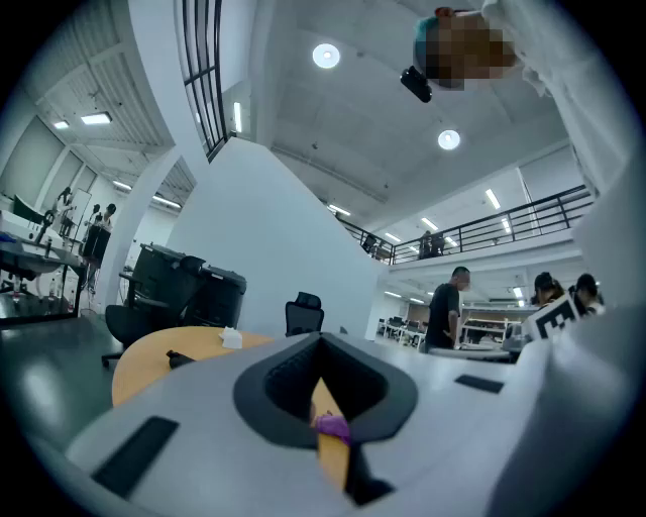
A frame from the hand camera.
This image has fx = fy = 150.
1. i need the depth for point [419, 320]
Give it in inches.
219.9 in
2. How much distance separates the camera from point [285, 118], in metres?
3.607 m
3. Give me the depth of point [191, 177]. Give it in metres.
1.988 m
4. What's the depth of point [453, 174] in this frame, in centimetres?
301.5 cm
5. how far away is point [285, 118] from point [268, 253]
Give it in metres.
4.369 m
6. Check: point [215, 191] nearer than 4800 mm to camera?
yep
